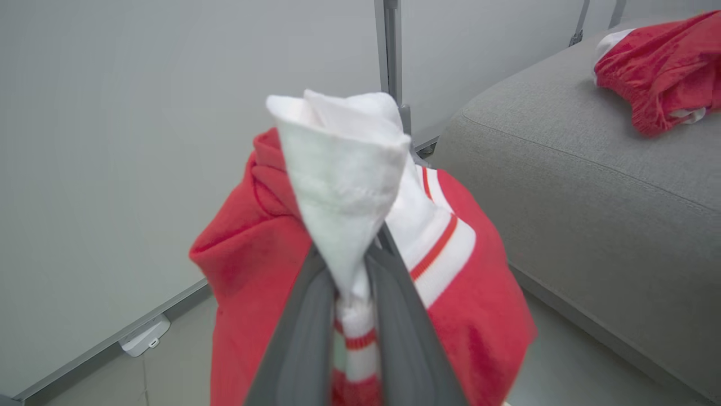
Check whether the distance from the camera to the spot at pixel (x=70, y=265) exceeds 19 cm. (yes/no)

Yes.

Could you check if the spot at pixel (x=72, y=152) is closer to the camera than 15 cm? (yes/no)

No.

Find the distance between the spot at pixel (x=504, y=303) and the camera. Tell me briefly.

Close to 8.8 cm.

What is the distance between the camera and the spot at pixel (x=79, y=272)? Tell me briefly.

Approximately 44.7 cm.

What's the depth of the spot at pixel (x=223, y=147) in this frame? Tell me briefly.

I'd say 51.0 cm.

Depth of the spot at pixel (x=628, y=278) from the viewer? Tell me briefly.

Its depth is about 32.3 cm.

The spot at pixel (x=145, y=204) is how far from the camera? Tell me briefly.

Its depth is about 46.9 cm.

